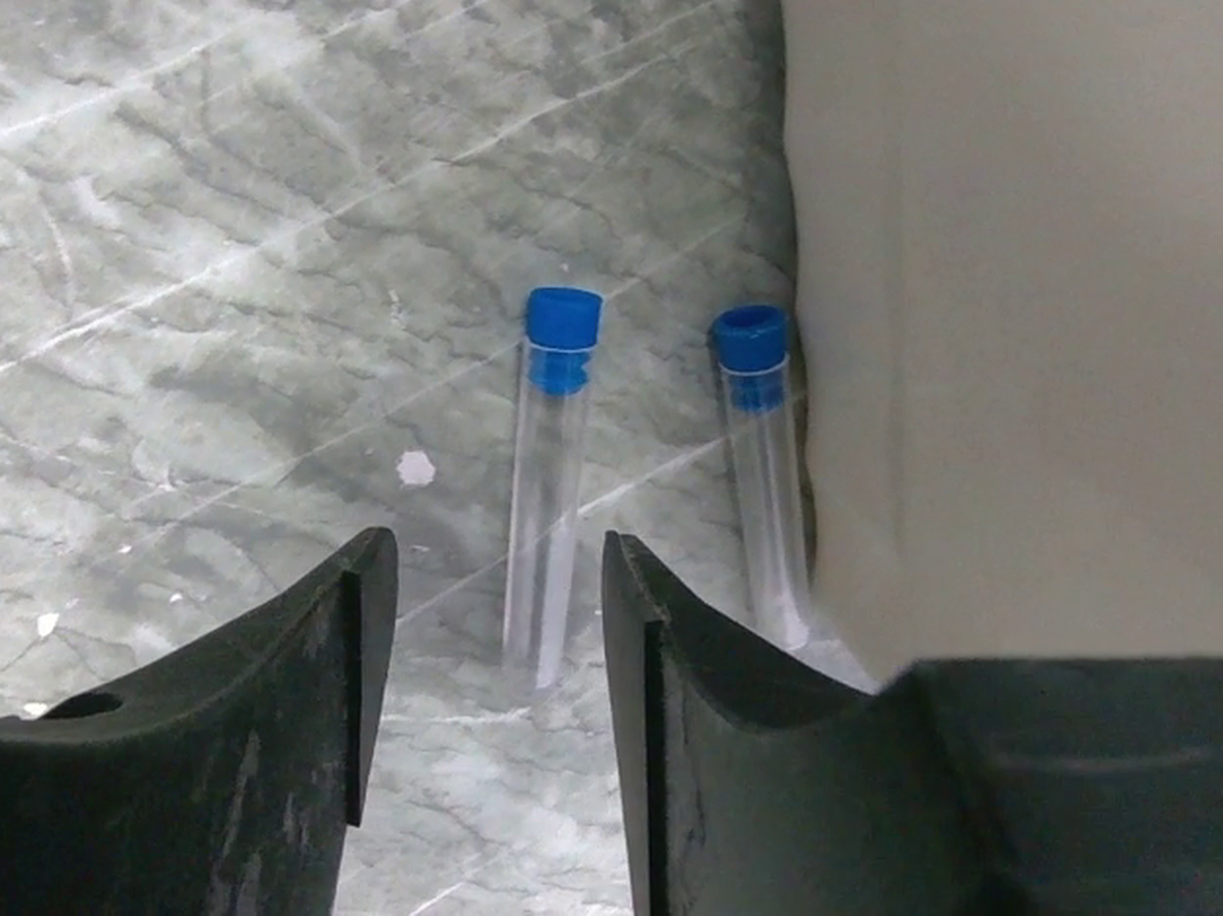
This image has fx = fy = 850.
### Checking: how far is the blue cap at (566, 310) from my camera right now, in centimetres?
14.5 centimetres or so.

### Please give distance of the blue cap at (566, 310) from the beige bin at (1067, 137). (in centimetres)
It comes to 7.7 centimetres.

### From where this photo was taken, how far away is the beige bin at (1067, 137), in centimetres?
The beige bin at (1067, 137) sits about 8.7 centimetres away.

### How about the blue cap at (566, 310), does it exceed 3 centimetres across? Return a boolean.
false

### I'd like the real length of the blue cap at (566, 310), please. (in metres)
Approximately 0.018 metres.

